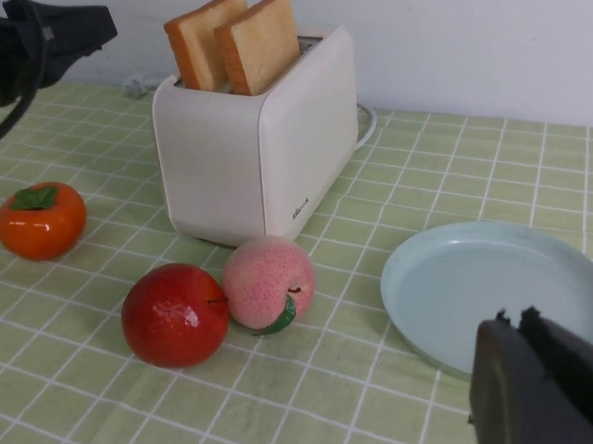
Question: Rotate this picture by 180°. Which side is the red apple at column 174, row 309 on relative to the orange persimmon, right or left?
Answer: left

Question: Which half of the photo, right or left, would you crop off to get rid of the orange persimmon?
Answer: left

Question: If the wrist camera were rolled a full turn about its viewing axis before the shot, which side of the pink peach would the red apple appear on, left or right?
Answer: left

